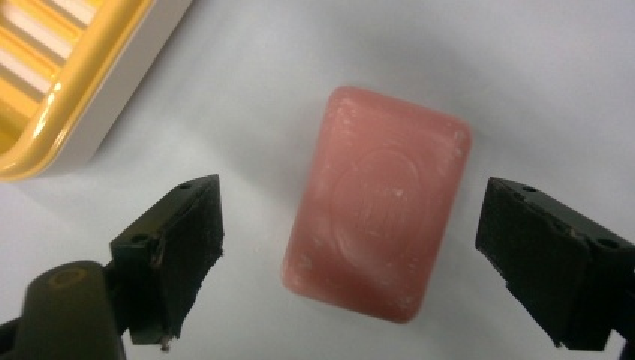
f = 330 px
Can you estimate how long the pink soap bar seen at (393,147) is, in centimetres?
about 7.4 cm

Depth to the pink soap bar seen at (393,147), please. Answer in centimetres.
about 10.9 cm

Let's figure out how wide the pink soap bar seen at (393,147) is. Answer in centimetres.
about 5.0 cm

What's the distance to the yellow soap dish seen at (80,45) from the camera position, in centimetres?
about 10.3 cm

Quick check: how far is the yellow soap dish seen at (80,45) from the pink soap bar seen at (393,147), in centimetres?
about 10.6 cm

